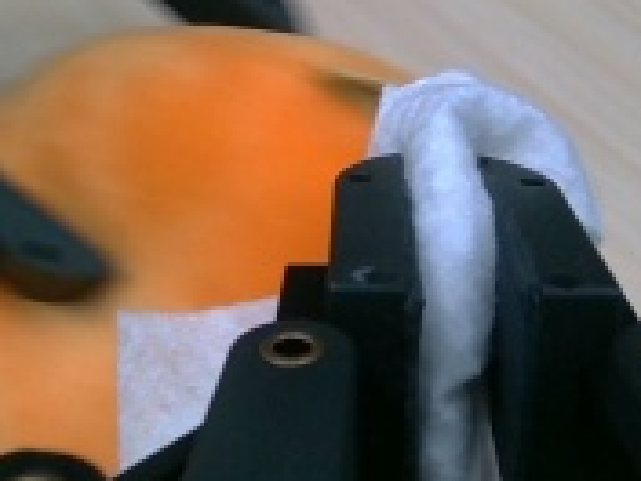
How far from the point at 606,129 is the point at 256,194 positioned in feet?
0.604

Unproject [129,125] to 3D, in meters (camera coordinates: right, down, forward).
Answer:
(-0.032, -0.020, 0.135)

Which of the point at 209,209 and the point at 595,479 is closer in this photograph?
the point at 595,479

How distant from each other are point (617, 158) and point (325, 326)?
21.1cm

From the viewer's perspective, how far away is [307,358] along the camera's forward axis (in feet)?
0.225

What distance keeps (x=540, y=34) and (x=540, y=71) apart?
0.068 ft

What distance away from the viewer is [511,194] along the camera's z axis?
92mm

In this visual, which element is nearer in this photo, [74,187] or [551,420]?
[551,420]

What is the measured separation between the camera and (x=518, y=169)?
0.333 ft

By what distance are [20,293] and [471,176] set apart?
0.230 ft

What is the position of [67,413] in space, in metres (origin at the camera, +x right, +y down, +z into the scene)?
(-0.035, 0.024, 0.114)

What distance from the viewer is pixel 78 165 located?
0.135 meters

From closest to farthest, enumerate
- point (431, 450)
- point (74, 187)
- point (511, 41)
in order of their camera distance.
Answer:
point (431, 450), point (74, 187), point (511, 41)

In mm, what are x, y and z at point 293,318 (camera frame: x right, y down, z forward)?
(-2, 7, 74)

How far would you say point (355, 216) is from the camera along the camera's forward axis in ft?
0.282

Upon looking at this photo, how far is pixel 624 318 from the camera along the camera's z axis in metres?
0.073

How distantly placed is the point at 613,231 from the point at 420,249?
17.1 cm

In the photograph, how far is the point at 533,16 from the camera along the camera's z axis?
298mm

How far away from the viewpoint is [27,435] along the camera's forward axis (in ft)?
0.382

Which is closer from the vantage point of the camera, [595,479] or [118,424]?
[595,479]

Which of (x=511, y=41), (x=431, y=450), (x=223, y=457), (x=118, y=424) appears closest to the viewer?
(x=223, y=457)

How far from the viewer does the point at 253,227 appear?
4.60 inches
